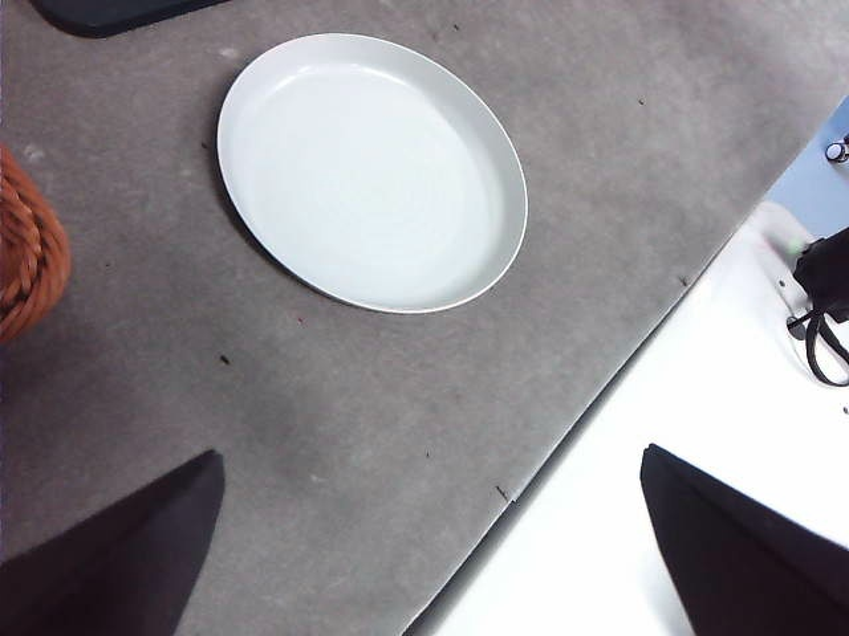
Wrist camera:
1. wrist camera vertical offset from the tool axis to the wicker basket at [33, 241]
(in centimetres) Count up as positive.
2.0
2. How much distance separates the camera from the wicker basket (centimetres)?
21.9
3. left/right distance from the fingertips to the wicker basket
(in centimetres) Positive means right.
-14.6
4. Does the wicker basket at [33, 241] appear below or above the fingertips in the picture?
above
